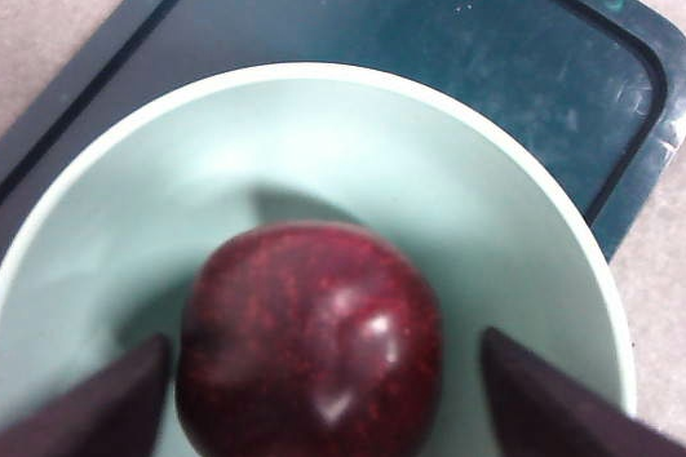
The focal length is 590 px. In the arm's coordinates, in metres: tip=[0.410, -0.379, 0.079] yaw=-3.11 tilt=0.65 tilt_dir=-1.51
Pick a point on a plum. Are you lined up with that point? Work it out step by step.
Plum: pixel (311, 411)
Going straight down, the gripper lands at: (332, 346)
Error right in the picture ≈ -0.003 m
Error up in the picture ≈ -0.012 m
Picture right, in the arm's axes = (cos(yaw), sin(yaw)) = (cos(-3.11), sin(-3.11)) = (-1.000, -0.032)
Picture up, in the arm's axes = (-sin(yaw), cos(yaw)) = (0.032, -1.000)
Move = error right · picture right + error up · picture up = -0.003 · (-1.000, -0.032) + (-0.012) · (0.032, -1.000) = (0.003, 0.012) m
New position = tip + move = (0.410, -0.379) + (0.003, 0.012) = (0.413, -0.367) m
Distance to move = √(0.003² + 0.012²) = 0.012 m
Lined up (within 0.02 m)? 0.012 < 0.02, so yes
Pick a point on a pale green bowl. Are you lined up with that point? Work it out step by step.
Pale green bowl: pixel (293, 155)
Going straight down, the gripper lands at: (332, 346)
Error right in the picture ≈ -0.009 m
Error up in the picture ≈ 0.049 m
Picture right, in the arm's axes = (cos(yaw), sin(yaw)) = (cos(-3.11), sin(-3.11)) = (-1.000, -0.032)
Picture up, in the arm's axes = (-sin(yaw), cos(yaw)) = (0.032, -1.000)
Move = error right · picture right + error up · picture up = -0.009 · (-1.000, -0.032) + 0.049 · (0.032, -1.000) = (0.011, -0.049) m
New position = tip + move = (0.410, -0.379) + (0.011, -0.049) = (0.421, -0.428) m
Distance to move = √(0.011² + (-0.049)²) = 0.050 m
Lined up (within 0.02 m)? 0.050 ≥ 0.02, so no
